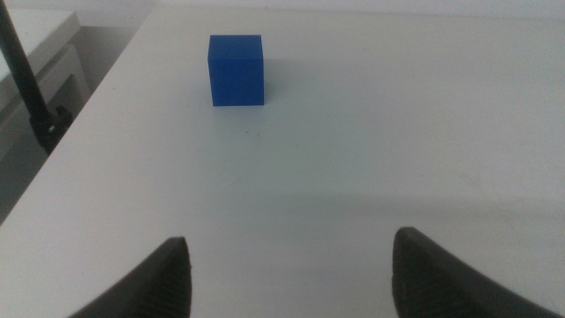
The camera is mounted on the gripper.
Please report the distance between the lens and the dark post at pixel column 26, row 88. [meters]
0.433m.

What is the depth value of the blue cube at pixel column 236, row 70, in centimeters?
36.9cm.

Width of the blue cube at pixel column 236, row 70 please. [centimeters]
5.0cm.

